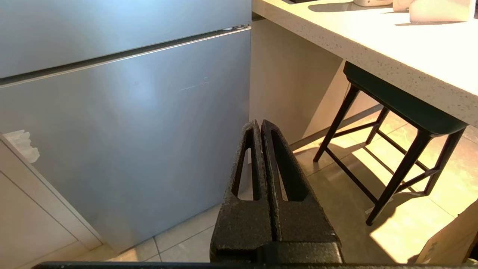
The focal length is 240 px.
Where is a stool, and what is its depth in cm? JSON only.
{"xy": [396, 108], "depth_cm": 75.9}
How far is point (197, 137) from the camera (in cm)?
80.3
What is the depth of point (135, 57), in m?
0.551
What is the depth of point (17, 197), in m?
0.701
